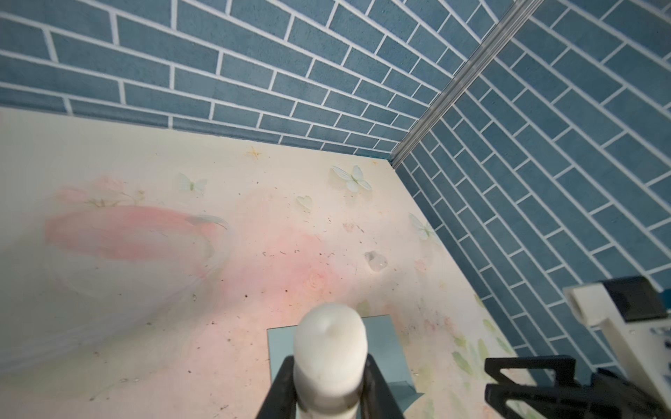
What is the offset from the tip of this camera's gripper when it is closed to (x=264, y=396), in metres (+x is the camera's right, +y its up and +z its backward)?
(-0.069, -0.124, -0.170)

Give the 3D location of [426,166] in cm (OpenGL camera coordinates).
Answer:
(31.4, 18.3, -73.8)

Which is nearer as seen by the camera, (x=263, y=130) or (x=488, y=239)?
(x=263, y=130)

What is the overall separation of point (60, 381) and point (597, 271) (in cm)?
82.6

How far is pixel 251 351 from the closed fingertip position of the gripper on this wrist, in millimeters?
225

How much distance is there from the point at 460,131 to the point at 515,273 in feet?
1.229

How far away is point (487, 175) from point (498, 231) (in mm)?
139

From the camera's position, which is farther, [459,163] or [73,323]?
[459,163]

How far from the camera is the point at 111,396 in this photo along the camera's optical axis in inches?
8.21

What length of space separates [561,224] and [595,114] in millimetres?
206

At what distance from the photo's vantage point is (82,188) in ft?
0.946

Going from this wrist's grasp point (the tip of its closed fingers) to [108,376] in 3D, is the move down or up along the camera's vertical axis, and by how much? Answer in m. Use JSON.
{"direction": "down", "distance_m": 0.074}

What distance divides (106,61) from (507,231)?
2.723ft

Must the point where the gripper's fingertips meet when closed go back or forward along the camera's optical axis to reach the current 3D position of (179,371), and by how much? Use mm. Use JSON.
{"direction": "forward", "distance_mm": 146}

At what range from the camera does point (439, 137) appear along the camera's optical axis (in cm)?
69.8

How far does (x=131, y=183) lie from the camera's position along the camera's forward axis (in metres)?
0.320

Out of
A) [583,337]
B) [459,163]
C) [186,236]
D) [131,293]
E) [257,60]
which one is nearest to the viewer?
[131,293]

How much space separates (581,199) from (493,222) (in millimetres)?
160

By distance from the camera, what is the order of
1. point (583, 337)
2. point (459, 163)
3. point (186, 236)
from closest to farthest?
point (186, 236) → point (583, 337) → point (459, 163)

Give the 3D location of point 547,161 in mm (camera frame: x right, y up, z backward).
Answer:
(488, 140, -519)

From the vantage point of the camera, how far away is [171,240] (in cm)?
30.6

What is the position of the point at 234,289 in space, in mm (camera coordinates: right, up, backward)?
(-121, -75, -311)

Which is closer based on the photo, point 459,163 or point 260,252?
point 260,252

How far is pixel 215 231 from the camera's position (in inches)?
13.46

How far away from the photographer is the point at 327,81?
48.0 centimetres

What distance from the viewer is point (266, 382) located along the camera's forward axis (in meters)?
0.272

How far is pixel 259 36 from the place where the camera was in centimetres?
36.9
